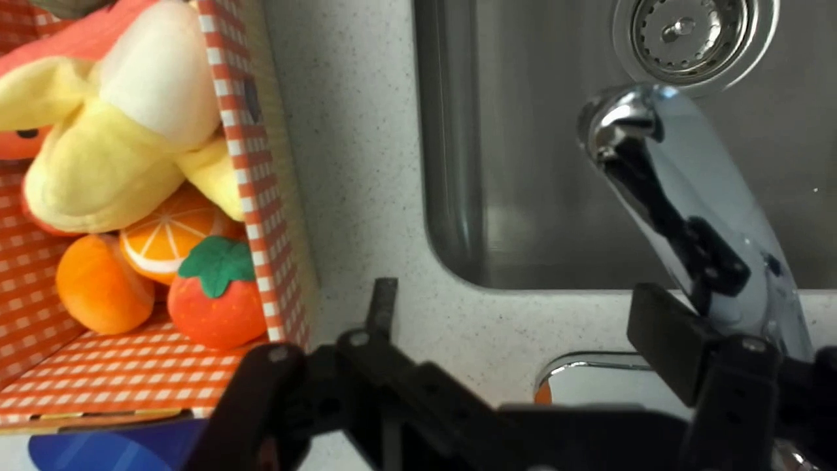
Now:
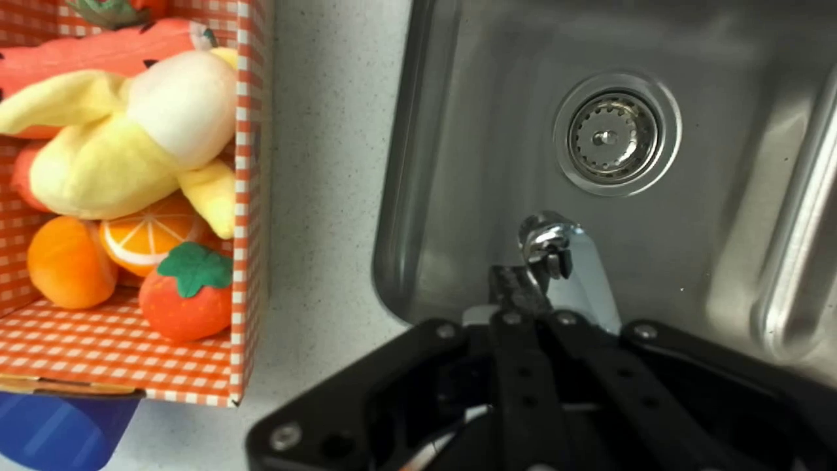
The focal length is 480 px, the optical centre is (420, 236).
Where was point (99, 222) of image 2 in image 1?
[117, 234]
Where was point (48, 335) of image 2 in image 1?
[92, 366]
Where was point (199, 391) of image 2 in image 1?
hidden
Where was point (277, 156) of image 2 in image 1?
[293, 125]
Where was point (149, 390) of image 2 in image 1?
[196, 408]
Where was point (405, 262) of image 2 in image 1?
[468, 223]
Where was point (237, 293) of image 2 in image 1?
[262, 279]
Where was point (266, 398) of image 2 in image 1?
hidden
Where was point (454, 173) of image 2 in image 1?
[503, 113]
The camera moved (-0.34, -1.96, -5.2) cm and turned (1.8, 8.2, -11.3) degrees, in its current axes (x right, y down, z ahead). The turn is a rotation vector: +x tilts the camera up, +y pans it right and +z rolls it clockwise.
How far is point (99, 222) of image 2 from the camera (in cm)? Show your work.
In image 1: (117, 234)
Lens distortion: small
Without the rotation = (117, 234) rotated by (-1.8, -8.2, 11.3) degrees = (17, 177)
Parallax in x = 17 - 99 = -82 px
Pixels from centre = 17 - 420 = -403 px
Depth = (focal length * move right - pixels from centre * move ahead) / parallax = (480 * (-0.34) - (-403) * (-5.2)) / (-82) = (-163.2 - 2095.6) / (-82) = -2258.8 / (-82) = 27.5 cm
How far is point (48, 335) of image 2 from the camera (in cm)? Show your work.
In image 1: (92, 366)
Lens distortion: small
Without the rotation = (92, 366) rotated by (-1.8, -8.2, 11.3) degrees = (-48, 316)
Parallax in x = -48 - 48 = -96 px
Pixels from centre = -48 - 420 = -468 px
Depth = (focal length * move right - pixels from centre * move ahead) / parallax = (480 * (-0.34) - (-468) * (-5.2)) / (-96) = (-163.2 - 2433.6) / (-96) = -2596.8 / (-96) = 27.1 cm
